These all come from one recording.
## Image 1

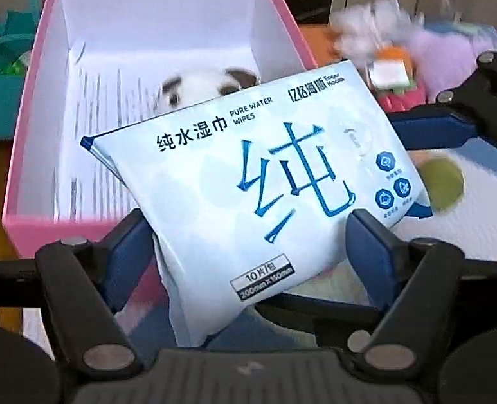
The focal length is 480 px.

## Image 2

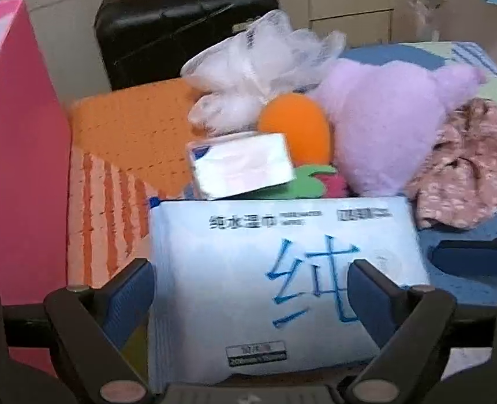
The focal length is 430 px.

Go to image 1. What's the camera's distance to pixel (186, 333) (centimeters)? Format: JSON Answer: {"answer_cm": 15.2}
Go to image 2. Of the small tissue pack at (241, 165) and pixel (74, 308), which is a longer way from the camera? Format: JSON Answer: {"answer": "small tissue pack at (241, 165)"}
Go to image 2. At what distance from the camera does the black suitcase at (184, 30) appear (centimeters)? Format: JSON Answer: {"answer_cm": 74.1}
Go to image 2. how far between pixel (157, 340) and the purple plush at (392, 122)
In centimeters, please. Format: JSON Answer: {"answer_cm": 15.2}
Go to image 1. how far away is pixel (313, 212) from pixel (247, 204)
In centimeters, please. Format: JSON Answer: {"answer_cm": 2.5}
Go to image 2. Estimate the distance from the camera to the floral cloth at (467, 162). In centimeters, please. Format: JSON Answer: {"answer_cm": 21.8}
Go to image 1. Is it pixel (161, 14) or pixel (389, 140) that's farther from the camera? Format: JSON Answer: {"answer": "pixel (161, 14)"}
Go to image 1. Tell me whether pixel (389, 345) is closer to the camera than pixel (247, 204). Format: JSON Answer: {"answer": true}
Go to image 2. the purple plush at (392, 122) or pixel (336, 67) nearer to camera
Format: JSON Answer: {"answer": "purple plush at (392, 122)"}
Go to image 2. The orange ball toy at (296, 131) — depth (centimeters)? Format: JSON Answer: {"answer_cm": 23.5}
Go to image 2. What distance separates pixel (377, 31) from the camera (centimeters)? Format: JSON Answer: {"answer_cm": 113.4}
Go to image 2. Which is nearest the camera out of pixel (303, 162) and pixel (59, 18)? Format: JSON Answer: {"answer": "pixel (303, 162)"}
